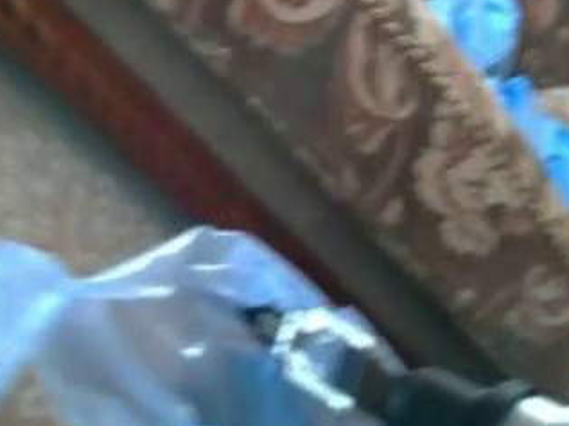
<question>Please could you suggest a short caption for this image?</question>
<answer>Blurry view of a gripper and plastic</answer>
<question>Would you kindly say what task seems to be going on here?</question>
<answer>The gripper seems to be handling a translucent, bluish plastic bag.</answer>
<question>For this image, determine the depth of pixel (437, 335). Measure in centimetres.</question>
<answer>111.0 cm</answer>
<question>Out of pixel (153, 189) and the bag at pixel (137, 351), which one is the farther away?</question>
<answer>pixel (153, 189)</answer>
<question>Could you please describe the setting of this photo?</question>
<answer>Indoors, beside brown floral-patterned fabric</answer>
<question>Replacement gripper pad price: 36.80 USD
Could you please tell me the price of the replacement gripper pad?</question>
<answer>The replacement gripper pad is priced at 36.80 USD.</answer>
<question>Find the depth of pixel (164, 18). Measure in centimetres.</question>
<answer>79.5 cm</answer>
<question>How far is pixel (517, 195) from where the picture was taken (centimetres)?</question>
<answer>93.3 cm</answer>
